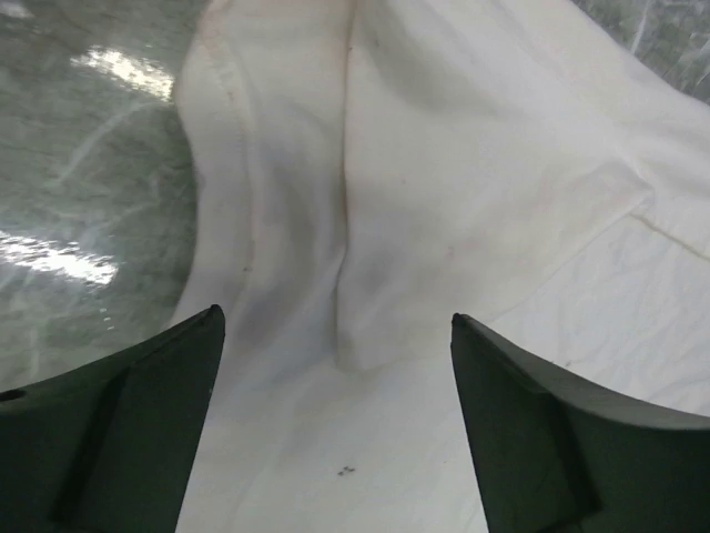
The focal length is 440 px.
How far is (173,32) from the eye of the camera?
0.537 ft

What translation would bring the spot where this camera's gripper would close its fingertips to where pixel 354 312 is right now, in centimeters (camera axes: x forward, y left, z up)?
(7.3, -0.6, -0.4)

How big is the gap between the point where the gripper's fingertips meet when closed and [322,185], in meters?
0.075

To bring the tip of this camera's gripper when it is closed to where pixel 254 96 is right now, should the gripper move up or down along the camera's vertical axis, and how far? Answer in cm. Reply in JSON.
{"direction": "up", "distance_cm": 8.9}

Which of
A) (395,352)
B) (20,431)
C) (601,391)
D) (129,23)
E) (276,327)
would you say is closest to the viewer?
(20,431)

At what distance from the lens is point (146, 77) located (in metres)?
0.164

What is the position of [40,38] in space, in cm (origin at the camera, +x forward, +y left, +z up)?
(15.0, 10.9, 8.1)

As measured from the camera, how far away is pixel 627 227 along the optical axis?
0.274 m

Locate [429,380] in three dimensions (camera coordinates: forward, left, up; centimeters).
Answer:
(25.2, -4.4, -6.4)

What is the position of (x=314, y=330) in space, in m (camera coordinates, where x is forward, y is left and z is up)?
(0.218, 0.019, -0.031)

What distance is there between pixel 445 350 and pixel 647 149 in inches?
6.43

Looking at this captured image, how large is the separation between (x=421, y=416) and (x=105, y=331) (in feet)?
0.572

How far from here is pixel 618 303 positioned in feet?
0.958

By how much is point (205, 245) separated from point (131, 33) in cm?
8.4

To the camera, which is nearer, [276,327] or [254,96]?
[254,96]

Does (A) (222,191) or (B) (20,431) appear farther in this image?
(A) (222,191)

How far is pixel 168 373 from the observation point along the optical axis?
10.7 cm

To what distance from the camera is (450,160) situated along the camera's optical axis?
21.7 centimetres

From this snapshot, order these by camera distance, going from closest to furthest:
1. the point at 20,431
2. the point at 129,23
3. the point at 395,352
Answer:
1. the point at 20,431
2. the point at 129,23
3. the point at 395,352

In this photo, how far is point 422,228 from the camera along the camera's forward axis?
220mm

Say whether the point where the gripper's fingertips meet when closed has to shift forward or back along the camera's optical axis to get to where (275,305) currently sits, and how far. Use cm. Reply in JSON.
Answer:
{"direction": "forward", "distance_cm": 5.7}

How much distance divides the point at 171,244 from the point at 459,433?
0.672ft

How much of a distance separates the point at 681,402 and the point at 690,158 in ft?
0.690

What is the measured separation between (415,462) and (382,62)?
22.5cm

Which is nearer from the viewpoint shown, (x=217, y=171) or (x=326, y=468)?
(x=217, y=171)

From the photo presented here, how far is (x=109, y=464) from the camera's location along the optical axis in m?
0.083

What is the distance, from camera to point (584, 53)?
0.228 m
